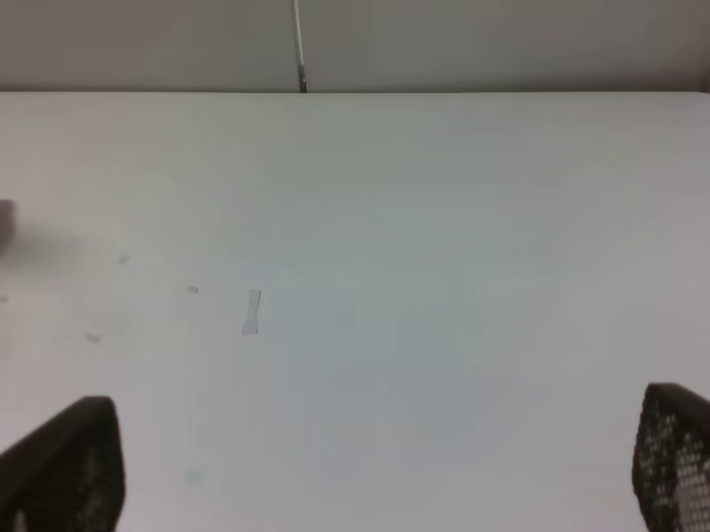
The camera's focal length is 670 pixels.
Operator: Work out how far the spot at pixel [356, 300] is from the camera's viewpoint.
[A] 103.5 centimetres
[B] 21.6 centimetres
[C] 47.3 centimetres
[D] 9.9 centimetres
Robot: C
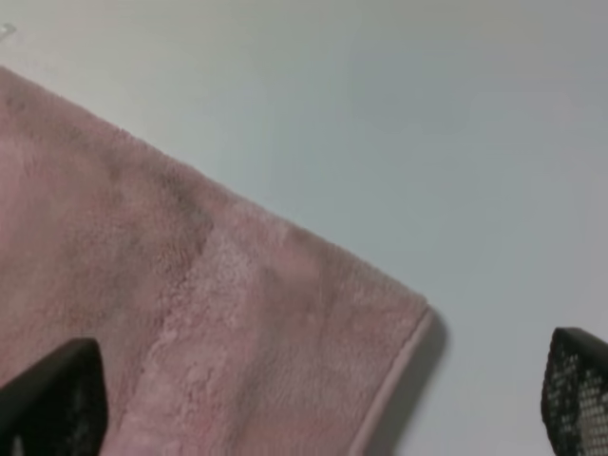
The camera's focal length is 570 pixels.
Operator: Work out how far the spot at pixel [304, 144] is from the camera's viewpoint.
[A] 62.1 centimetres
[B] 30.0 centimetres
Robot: B
